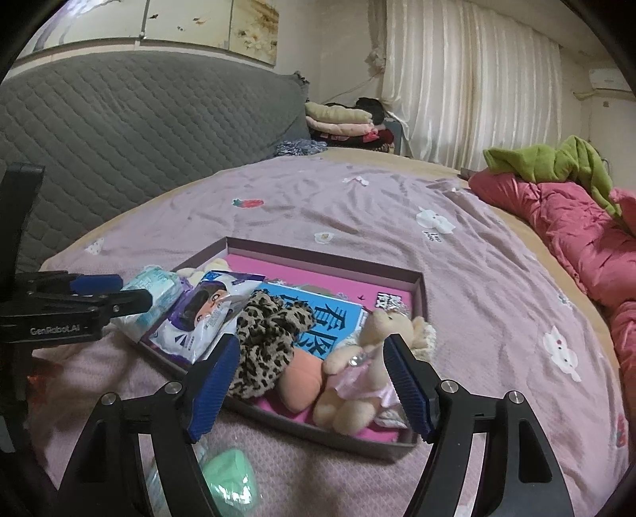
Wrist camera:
**Can you estimate how far the blue booklet at (x=330, y=318) is from the point at (x=338, y=263)? Tell me briefly.**
Just about 0.092m.

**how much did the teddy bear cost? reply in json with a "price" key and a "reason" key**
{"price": null, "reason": "can't tell the price from a photo"}

**How much distance separates the camera from the small teddy bear at (x=374, y=358)? Answer in a sentence.**
The depth is 0.152m.

**I want to know how far the point at (x=294, y=88) is from the camera. Tell me briefly.**
Depth: 1.370m.

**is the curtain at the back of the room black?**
no, the curtain is a pale whitish colour.

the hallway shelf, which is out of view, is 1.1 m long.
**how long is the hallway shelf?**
the hallway shelf is 1.1 m long.

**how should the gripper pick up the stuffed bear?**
gently, around its soft body

